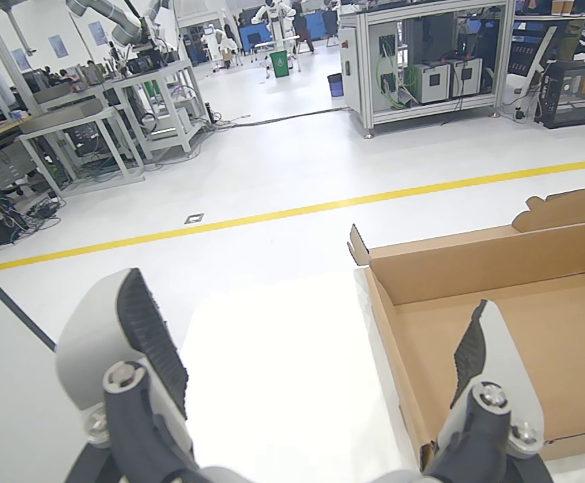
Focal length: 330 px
Next, the distance between the surface at 350,54 and the surface at 367,50. (Unit: m) -> 0.30 metres.
Next, the distance between the surface at 74,347 and the surface at 24,301. (Unit: m) -> 2.45 metres.
Next, the distance between the surface at 394,371 and the surface at 413,154. (Unit: m) -> 2.55 metres.
I want to know how far the surface at 24,301 is from the camera. (Unit: m) -> 1.94 metres.
Checking: how far is the surface at 394,371 from my camera right now, in m? -> 0.25 metres.
Do you think the surface at 413,154 or the surface at 350,54 is closer to the camera? -> The surface at 413,154.
what is distance of the surface at 74,347 to the camera
(Unit: m) -> 0.08 metres.
